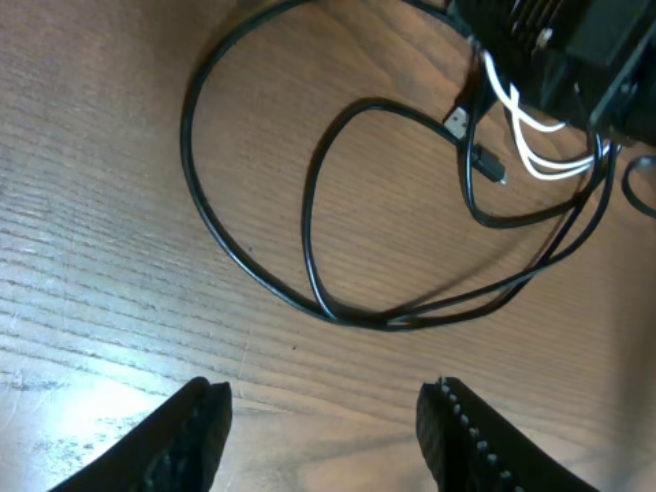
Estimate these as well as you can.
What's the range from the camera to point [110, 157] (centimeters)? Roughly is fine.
18cm.
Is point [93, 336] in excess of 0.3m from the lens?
No.
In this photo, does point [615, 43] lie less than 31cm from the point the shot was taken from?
Yes.
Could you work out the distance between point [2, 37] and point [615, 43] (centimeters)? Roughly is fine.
21cm.
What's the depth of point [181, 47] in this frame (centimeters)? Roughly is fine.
18cm.
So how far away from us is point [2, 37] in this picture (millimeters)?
160mm.
